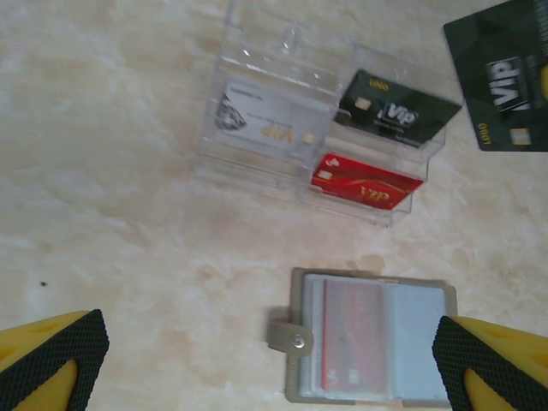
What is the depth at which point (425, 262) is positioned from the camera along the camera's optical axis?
32.9 cm

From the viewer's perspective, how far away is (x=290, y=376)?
10.40 inches

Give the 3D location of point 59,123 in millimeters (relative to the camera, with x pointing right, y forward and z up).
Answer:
(-178, 285, 72)

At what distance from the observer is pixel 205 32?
351 mm

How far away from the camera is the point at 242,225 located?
0.296 meters

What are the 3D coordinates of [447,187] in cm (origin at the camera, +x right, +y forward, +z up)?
(19.5, 36.4, 2.2)

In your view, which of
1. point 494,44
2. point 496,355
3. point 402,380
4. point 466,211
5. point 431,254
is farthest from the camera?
point 466,211

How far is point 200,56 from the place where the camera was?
0.340m

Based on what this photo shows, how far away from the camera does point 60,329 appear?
0.078 metres

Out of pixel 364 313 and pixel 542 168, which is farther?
pixel 542 168

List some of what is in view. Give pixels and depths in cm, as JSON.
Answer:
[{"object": "whitish card", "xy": [269, 124], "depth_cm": 27.7}, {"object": "red credit card", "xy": [355, 335], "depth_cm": 28.0}, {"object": "black credit card", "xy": [505, 76], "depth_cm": 18.1}, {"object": "card holder", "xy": [372, 337], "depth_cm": 28.2}]

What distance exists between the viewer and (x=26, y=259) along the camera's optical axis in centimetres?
24.8

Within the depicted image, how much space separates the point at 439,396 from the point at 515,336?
0.263 m

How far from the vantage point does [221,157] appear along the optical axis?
0.311 meters

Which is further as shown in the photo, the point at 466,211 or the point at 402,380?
the point at 466,211

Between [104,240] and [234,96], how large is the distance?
0.152 meters

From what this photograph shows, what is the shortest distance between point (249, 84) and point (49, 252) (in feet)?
0.649

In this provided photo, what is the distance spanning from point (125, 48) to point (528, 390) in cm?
37.2
